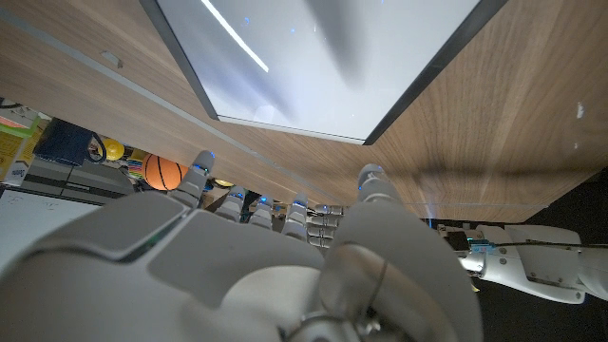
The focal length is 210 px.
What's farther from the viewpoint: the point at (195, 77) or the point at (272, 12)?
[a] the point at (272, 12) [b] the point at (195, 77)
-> b
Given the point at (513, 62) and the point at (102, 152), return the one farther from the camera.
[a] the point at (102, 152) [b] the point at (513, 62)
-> a
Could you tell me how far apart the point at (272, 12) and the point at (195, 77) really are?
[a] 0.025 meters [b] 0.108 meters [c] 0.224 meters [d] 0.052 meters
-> b
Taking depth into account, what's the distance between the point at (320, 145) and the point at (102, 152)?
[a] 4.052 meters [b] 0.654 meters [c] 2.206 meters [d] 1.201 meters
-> b
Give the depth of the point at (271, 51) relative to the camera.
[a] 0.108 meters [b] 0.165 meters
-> b
